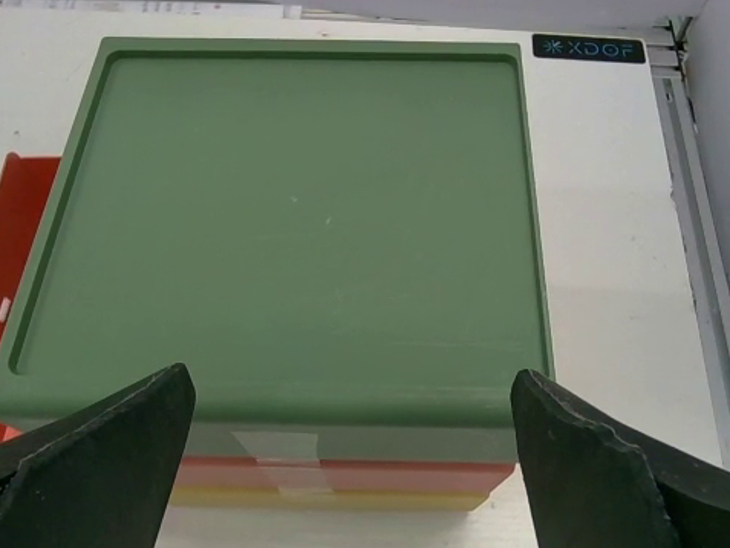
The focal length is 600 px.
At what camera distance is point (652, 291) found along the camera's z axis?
0.474m

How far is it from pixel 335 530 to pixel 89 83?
11.67 inches

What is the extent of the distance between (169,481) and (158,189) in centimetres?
14.9

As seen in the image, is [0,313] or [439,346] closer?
[439,346]

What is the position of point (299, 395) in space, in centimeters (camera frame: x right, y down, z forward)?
(-2.3, 4.2, 20.5)

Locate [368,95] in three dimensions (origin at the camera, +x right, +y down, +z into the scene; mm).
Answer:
(2, -80, 275)

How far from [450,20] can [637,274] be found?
0.356 metres

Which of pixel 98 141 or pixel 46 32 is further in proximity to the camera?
pixel 46 32

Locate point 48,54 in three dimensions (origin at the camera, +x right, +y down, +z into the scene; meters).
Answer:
(-0.316, -0.219, 0.616)

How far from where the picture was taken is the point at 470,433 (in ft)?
0.685

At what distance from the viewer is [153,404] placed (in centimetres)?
12.5

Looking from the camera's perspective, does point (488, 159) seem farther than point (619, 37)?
No

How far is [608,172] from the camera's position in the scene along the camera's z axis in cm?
53.3

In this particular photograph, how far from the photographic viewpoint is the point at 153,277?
0.231 metres

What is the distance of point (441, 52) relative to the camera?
285 mm

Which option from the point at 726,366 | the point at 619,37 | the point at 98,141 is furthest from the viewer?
the point at 619,37

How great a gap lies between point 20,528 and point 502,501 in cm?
36.4

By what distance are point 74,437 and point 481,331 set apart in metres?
0.148

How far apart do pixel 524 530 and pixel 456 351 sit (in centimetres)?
23.4

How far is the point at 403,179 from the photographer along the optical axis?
0.822 ft

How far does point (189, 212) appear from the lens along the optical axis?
0.246 meters

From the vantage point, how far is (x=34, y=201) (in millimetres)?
377

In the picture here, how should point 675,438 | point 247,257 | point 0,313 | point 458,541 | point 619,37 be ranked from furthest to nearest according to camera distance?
point 619,37 → point 675,438 → point 458,541 → point 0,313 → point 247,257
